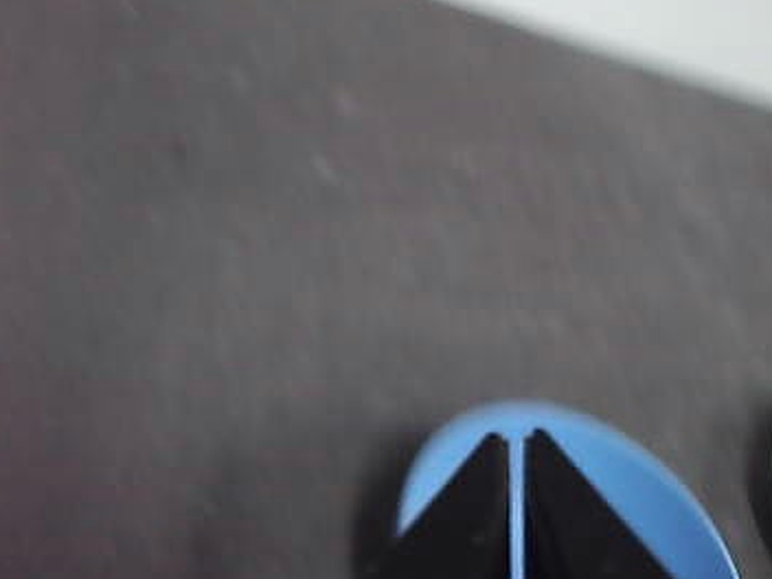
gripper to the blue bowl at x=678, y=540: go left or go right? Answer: Right.
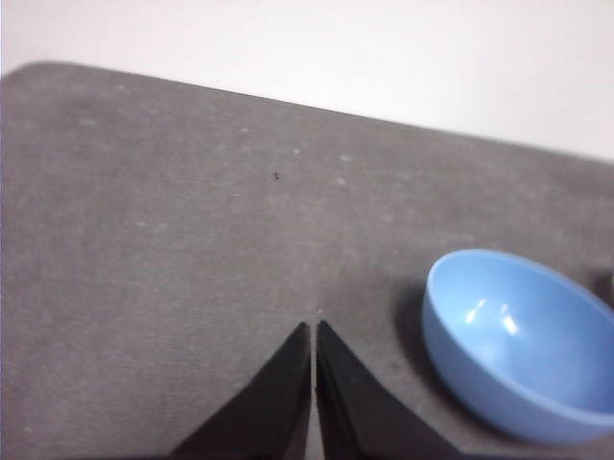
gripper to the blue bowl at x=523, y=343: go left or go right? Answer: Right.
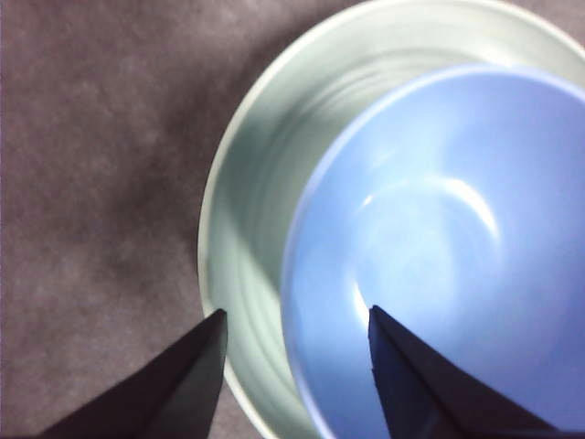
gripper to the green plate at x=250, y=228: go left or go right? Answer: Left.
